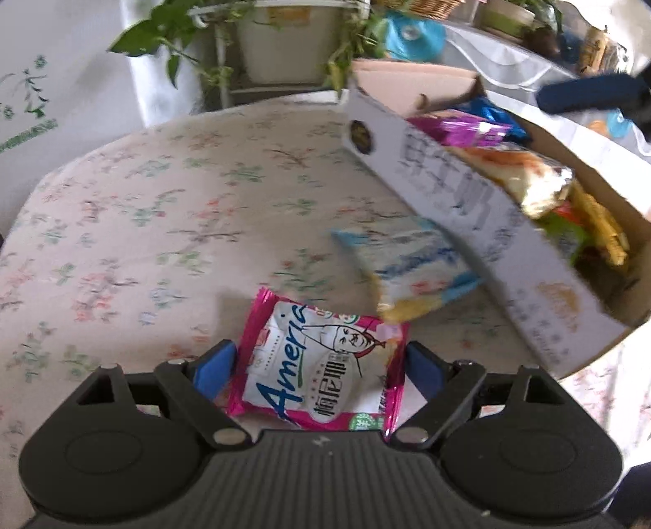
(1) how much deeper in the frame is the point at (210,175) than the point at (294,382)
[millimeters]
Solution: 131 millimetres.
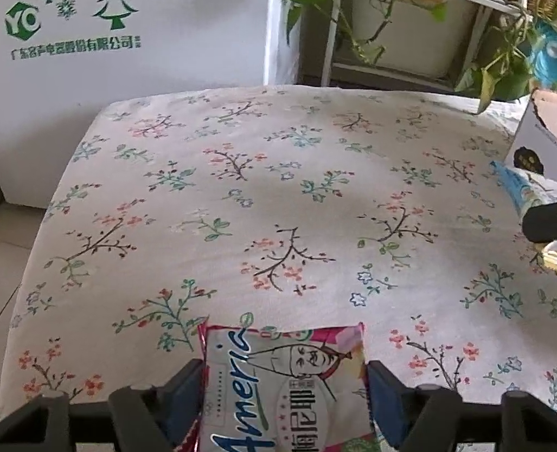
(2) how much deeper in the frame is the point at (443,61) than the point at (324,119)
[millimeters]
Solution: 245 millimetres.
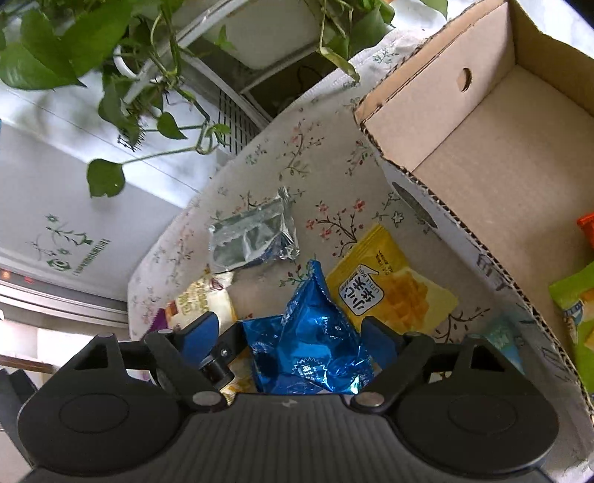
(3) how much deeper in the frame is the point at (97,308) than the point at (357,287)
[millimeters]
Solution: 488 millimetres.
